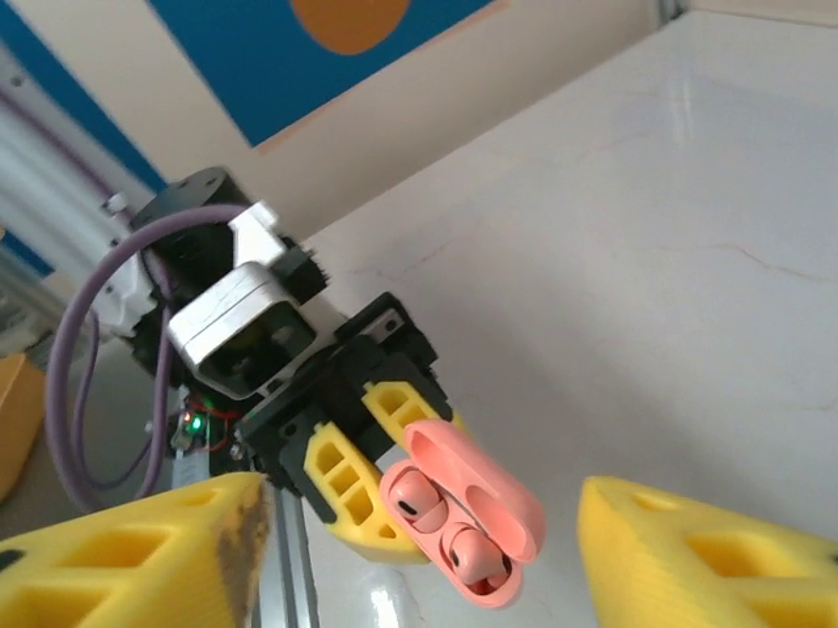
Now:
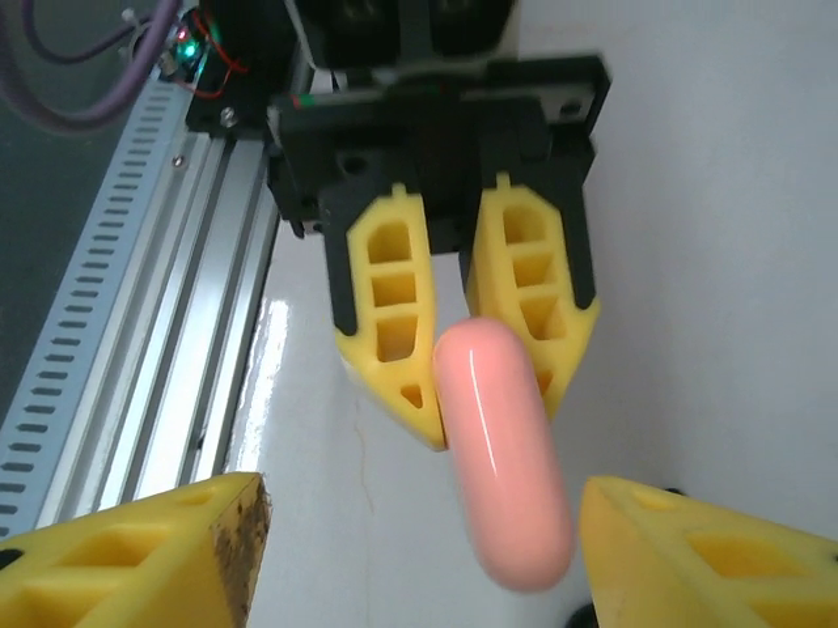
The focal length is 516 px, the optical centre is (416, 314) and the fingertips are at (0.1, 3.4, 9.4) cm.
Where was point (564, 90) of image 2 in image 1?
[380, 320]
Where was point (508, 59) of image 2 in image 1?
[341, 324]
